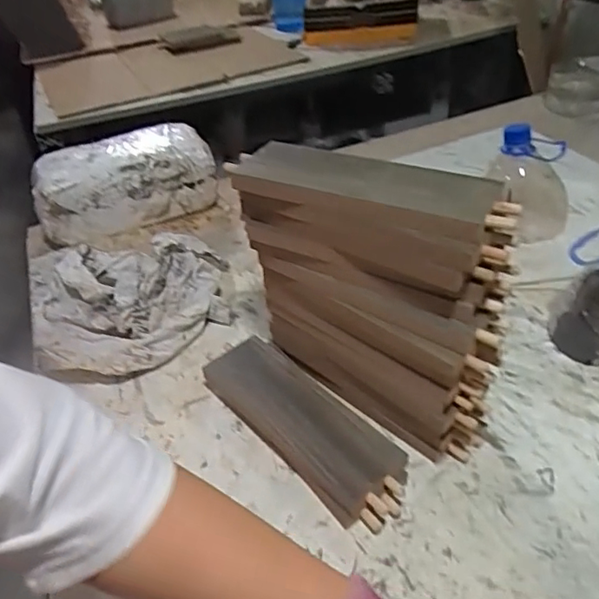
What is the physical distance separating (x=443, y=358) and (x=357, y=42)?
5.067 feet

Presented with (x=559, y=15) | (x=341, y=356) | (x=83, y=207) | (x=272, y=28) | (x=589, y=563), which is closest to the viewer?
(x=589, y=563)

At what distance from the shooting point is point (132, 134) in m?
0.863

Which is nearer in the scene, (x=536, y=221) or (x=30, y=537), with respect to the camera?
(x=30, y=537)

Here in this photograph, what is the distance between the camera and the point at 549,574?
40.0 cm

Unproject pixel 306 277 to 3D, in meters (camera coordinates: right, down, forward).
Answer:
(0.006, -0.019, 0.483)

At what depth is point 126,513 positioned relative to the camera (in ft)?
0.975

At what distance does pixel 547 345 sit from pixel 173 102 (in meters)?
1.284

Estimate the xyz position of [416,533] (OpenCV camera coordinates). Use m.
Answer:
(0.091, 0.182, 0.432)

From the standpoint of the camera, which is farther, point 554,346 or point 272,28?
point 272,28

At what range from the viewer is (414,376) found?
44.2cm

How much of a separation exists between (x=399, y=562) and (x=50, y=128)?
1.388 metres

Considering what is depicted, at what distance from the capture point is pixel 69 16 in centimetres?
207.7

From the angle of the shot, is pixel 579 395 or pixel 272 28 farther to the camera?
pixel 272 28

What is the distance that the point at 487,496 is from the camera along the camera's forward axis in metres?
0.451

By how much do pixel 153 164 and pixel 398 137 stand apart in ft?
1.650

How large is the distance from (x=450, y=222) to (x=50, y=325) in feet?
1.432

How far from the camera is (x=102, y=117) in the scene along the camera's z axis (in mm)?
1487

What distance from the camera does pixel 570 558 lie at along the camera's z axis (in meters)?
0.406

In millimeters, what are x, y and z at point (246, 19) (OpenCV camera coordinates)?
(-208, -1110, 2206)

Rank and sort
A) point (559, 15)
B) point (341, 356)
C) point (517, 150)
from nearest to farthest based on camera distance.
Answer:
point (341, 356) → point (517, 150) → point (559, 15)

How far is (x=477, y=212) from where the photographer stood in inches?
14.69

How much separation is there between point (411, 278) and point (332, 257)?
7.1 centimetres
